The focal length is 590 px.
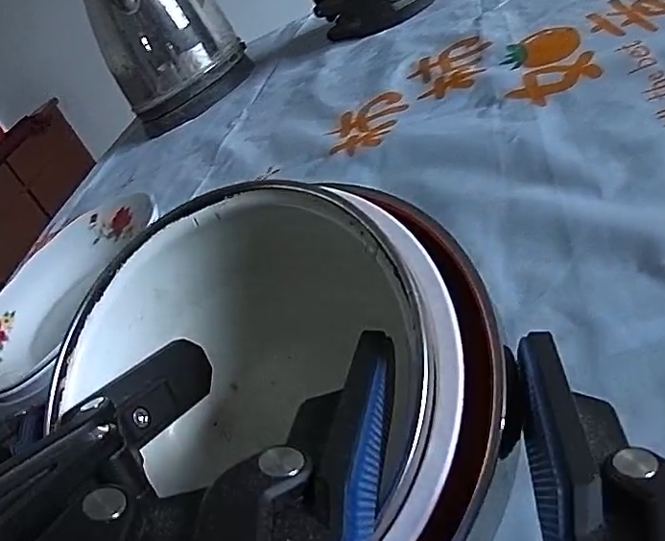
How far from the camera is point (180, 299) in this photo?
16.8 cm

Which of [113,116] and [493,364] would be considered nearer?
[493,364]

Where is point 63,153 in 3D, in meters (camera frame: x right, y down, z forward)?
(-1.203, -0.468, 2.379)

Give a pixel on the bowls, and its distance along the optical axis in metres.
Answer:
(252, 295), 0.166 metres

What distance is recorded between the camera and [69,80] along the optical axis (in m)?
2.277

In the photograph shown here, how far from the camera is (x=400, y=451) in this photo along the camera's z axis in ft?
0.335

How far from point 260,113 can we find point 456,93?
0.226m

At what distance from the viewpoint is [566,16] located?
373 mm

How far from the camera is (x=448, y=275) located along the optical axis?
0.123m

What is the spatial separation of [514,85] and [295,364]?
0.821 feet

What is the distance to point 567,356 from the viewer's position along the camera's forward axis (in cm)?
18.5

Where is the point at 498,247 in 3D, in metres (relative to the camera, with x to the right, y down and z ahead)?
(0.069, -0.009, 0.241)

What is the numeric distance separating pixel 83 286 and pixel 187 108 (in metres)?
0.313

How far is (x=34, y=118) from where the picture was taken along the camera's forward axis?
227.4cm

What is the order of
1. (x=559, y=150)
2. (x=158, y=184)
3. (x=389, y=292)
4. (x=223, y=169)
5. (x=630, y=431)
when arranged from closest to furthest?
(x=389, y=292) → (x=630, y=431) → (x=559, y=150) → (x=223, y=169) → (x=158, y=184)

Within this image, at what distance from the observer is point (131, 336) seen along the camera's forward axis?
16.5cm

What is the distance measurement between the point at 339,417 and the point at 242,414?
0.081 metres

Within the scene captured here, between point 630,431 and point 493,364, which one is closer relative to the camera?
point 493,364
